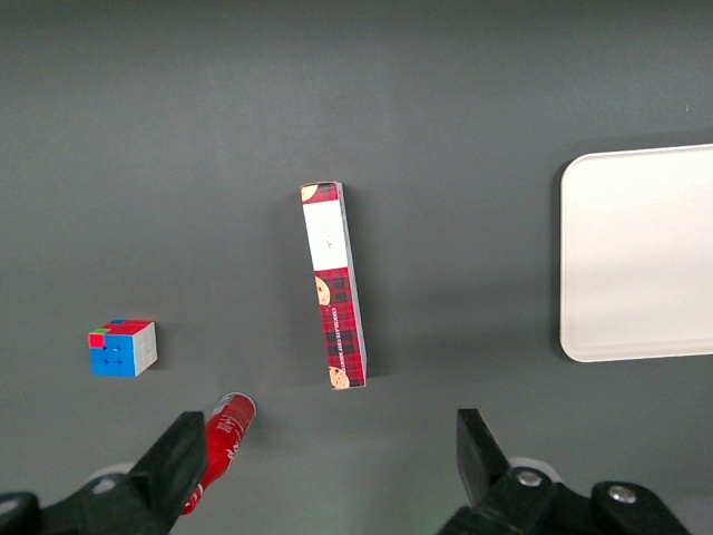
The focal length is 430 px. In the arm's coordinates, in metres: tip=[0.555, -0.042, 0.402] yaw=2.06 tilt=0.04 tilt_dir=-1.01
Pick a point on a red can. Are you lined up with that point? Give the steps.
Red can: pixel (227, 435)
Spot straight below the gripper: (359, 263)
Error right in the picture ~ -0.149 m
Error up in the picture ~ -0.185 m
Picture right, in the arm's axes = (cos(yaw), sin(yaw)) = (cos(2.06), sin(2.06)) = (-0.470, 0.883)
Picture up, in the arm's axes = (-sin(yaw), cos(yaw)) = (-0.883, -0.470)
Move = error right * picture right + error up * picture up = -0.149 * (-0.470, 0.883) + (-0.185) * (-0.883, -0.470) = (0.233, -0.045) m
Goal = tip + move = (0.555, -0.042) + (0.233, -0.045) = (0.788, -0.087) m
Distance to move = sqrt(0.233**2 + (-0.045)**2) = 0.237 m
Lined up (within 0.02 m)? 0.237 >= 0.02, so no
